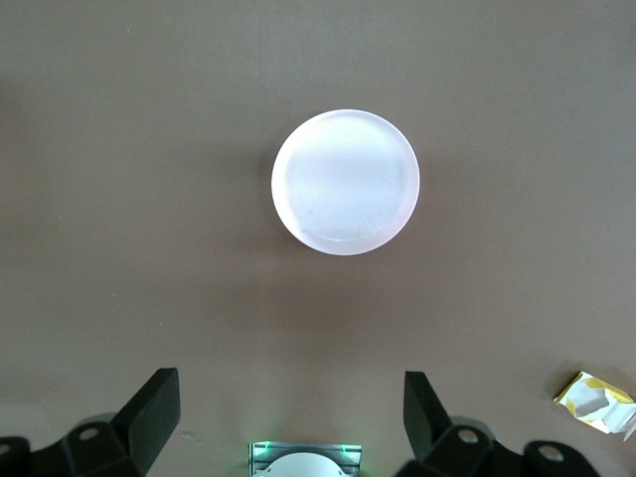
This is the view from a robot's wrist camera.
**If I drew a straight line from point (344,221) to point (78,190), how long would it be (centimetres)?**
35.1 cm

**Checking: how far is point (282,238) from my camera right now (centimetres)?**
52.4 cm

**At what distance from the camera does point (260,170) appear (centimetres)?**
49.0 cm

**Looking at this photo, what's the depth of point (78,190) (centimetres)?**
49.9 cm

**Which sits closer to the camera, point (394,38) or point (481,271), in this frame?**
Point (394,38)

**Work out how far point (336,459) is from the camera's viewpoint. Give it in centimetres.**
68.4 cm

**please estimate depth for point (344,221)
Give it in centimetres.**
51.1 cm

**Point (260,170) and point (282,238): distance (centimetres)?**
9.7 cm

